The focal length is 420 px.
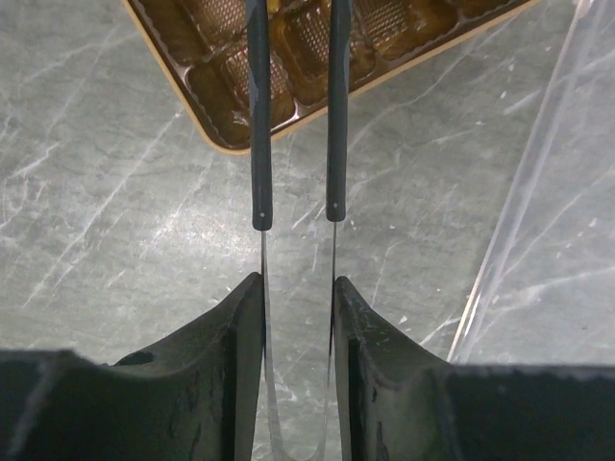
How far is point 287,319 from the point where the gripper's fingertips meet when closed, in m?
0.155

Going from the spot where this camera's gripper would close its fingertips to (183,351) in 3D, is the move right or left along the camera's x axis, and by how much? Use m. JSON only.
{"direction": "left", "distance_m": 0.022}

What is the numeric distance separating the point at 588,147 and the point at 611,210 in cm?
4.9

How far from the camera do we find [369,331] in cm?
9.1

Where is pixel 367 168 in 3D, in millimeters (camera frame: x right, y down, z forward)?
(38, -39, 261)

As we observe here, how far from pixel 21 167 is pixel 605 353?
43.2 cm

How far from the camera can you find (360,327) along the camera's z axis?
9.4cm

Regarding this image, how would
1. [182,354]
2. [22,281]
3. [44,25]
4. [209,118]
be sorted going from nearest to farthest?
[182,354] → [209,118] → [44,25] → [22,281]

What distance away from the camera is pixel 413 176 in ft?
0.863

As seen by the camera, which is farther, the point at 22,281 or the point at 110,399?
the point at 22,281

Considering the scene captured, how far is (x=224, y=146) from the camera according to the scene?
20.2 centimetres

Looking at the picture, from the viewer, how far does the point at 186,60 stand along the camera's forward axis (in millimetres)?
198

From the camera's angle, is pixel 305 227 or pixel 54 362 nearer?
pixel 54 362

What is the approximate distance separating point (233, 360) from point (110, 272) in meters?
0.230

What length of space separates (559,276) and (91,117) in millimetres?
326

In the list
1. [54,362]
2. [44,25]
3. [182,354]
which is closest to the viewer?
[54,362]

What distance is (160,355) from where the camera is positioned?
0.077m

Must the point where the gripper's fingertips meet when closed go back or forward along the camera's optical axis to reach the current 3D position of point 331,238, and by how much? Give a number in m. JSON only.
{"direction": "forward", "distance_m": 0.128}

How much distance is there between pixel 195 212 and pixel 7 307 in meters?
0.155

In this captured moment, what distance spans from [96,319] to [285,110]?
208mm

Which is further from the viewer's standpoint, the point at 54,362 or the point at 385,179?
the point at 385,179

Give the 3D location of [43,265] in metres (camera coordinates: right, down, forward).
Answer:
(-0.178, 0.024, 0.282)

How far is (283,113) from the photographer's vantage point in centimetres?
20.2

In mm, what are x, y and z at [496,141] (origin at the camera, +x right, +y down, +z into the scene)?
(118, -56, 256)

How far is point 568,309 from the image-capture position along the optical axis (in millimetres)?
297

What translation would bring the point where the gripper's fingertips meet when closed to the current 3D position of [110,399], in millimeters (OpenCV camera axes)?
(-18, -1, -106)

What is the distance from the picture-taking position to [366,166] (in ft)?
0.856
